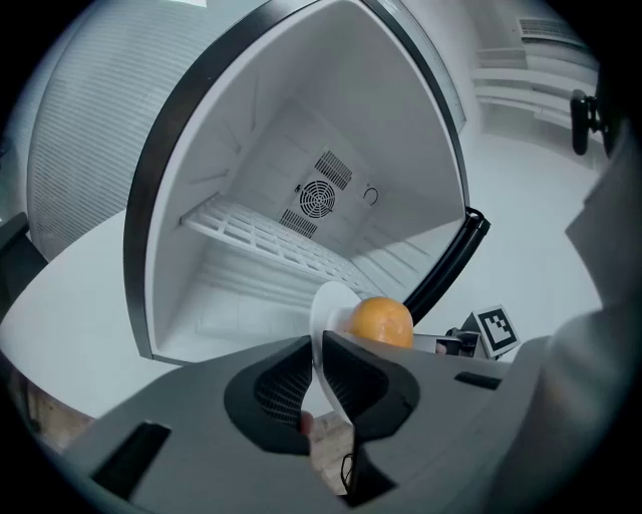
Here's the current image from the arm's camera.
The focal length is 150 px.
### Give me the depth of the food @ (379, 322).
a: 11 cm
b: 5 cm
a: 11 cm

### How much further from the lens than the spot at (256, 362) is the spot at (392, 228)?
a: 56 cm
b: 29 cm
c: 40 cm
b: 29 cm

### How far back from the lens is the spot at (307, 348)?
a: 5 cm
b: 10 cm
c: 18 cm
b: 10 cm

### So how far away from us is the spot at (216, 318) in this picture?
a: 43 cm
b: 22 cm
b: 22 cm

### Ranking the spot at (213, 174) and the spot at (408, 167) by distance from the camera, which comes out farther?
a: the spot at (213, 174)
b: the spot at (408, 167)
b: the spot at (408, 167)

### Depth reading at the spot at (275, 253)?
a: 25 cm
b: 17 cm
b: 17 cm

